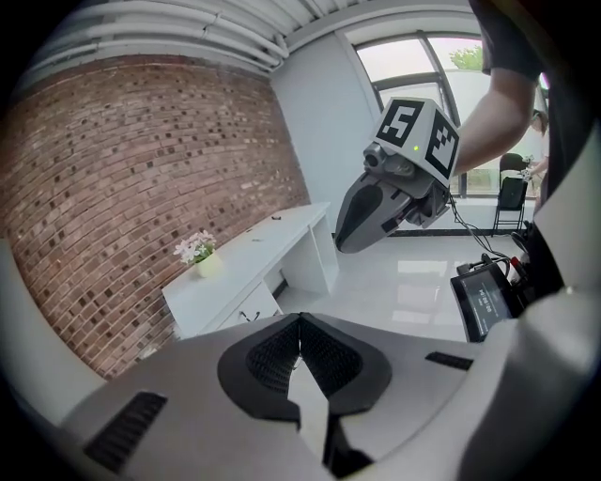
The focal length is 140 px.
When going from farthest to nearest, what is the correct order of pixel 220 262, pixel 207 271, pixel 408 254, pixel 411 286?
pixel 408 254 → pixel 411 286 → pixel 220 262 → pixel 207 271

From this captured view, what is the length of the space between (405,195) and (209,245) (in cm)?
75.2

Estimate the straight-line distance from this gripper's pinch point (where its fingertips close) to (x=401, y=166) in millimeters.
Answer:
169

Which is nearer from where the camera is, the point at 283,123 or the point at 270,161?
the point at 270,161

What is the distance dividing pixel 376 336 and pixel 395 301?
3.982 ft

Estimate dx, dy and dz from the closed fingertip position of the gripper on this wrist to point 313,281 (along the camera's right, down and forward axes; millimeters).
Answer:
(107, 312, 1151)

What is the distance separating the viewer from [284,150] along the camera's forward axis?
158.4 cm

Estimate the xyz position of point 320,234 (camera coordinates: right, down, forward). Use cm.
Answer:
(18.7, -6.4, 130.7)

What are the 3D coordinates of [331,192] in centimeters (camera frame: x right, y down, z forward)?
(43.1, -67.5, 186.6)

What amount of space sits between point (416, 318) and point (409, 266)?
58.5cm

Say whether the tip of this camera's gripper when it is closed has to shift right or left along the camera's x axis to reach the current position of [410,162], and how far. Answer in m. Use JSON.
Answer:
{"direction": "right", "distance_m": 0.107}

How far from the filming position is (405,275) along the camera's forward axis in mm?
1122

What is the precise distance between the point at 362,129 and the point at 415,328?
6.386 feet

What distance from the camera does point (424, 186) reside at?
0.108m

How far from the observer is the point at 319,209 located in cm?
104.2

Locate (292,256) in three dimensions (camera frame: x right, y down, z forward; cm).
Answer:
(-6.9, 13.6, 122.1)

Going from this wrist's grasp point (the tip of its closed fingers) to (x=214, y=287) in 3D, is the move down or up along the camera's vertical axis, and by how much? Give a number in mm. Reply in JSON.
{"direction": "down", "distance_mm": 132}

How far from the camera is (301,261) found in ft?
3.914

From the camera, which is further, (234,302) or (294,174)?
(294,174)

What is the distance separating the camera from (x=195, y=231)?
0.846 m

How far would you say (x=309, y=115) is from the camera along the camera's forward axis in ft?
4.706

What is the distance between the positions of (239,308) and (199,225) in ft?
2.298

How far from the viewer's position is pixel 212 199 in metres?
0.941

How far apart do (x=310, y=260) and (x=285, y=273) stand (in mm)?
404

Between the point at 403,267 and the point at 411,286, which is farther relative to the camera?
the point at 403,267

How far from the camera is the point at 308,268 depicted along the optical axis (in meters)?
1.196

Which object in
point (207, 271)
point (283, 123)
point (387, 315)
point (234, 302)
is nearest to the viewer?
point (234, 302)
